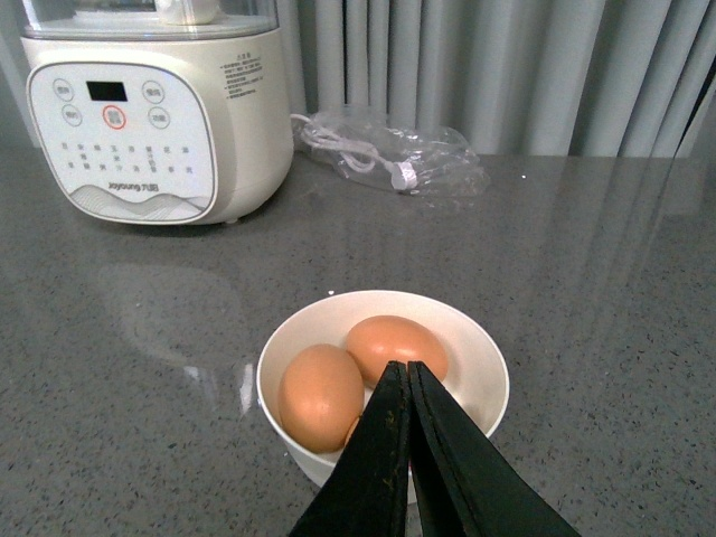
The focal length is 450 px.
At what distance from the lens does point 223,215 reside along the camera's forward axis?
40.2cm

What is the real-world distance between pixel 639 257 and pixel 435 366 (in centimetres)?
26.6

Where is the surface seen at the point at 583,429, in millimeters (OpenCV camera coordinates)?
(118, 81, 233)

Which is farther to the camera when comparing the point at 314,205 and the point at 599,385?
the point at 314,205

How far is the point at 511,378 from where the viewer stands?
0.26m

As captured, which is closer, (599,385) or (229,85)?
(599,385)

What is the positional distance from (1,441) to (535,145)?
0.66 m

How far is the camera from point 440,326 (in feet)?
0.80

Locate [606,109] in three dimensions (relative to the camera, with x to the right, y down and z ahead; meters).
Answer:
(0.341, -0.228, 0.608)

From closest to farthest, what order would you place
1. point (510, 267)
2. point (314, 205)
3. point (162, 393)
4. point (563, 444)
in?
point (563, 444) < point (162, 393) < point (510, 267) < point (314, 205)

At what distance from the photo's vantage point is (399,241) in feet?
1.34

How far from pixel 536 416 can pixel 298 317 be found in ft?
0.46

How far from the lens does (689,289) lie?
343 mm

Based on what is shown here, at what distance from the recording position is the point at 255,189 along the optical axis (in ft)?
1.34

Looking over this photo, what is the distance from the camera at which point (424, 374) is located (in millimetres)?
93

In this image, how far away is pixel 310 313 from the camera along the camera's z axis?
9.46 inches

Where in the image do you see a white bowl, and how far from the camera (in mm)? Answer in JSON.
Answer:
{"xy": [476, 352], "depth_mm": 228}

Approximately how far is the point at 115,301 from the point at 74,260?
0.09 meters
